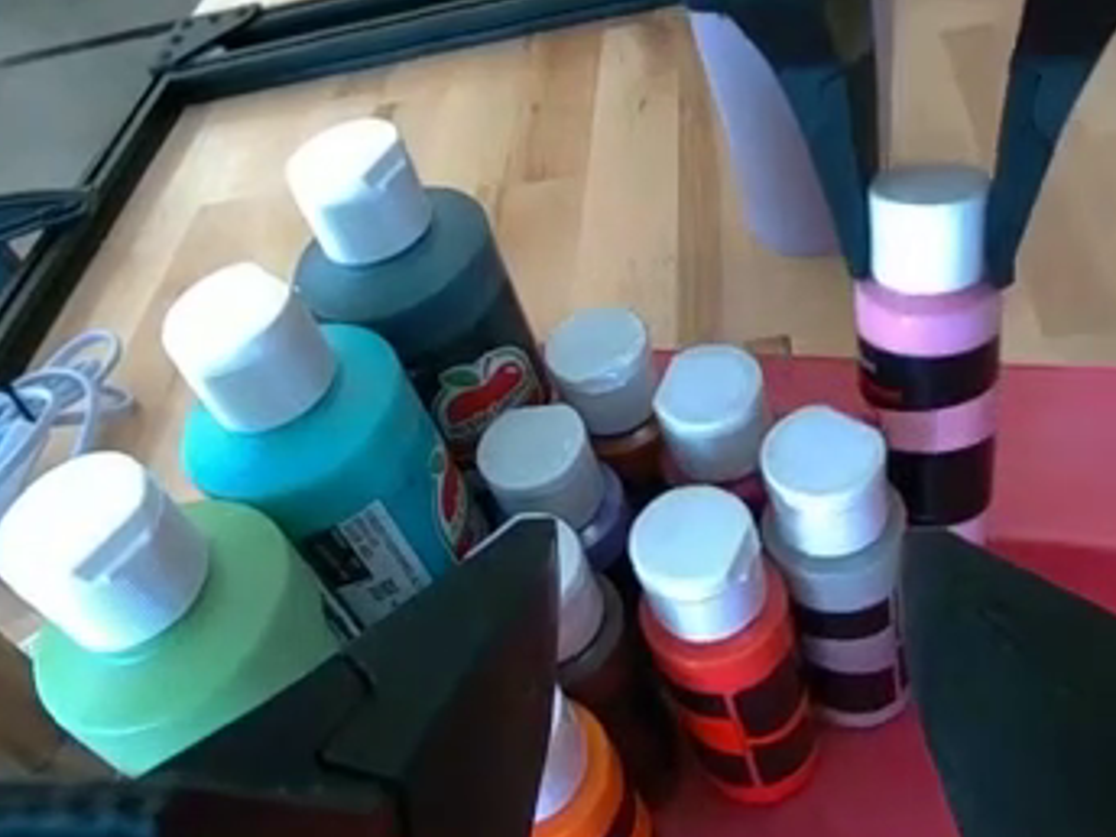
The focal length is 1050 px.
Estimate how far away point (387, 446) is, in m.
0.218
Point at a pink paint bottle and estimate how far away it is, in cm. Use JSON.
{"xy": [926, 303], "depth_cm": 23.4}
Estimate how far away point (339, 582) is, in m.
0.226
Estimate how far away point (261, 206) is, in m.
0.552
